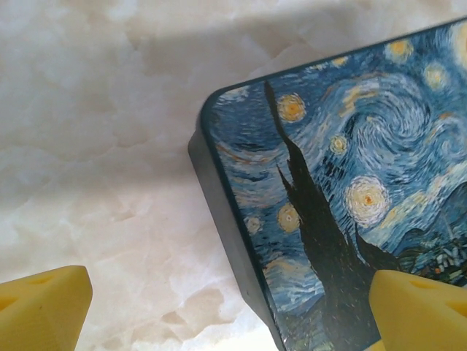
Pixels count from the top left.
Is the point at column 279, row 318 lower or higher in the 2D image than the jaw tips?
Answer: Lower
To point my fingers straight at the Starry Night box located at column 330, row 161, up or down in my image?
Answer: Up
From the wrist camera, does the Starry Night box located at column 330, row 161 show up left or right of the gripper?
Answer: Right
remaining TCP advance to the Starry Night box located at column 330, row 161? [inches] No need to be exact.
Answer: 2 inches
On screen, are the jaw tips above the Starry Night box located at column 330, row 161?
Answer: No
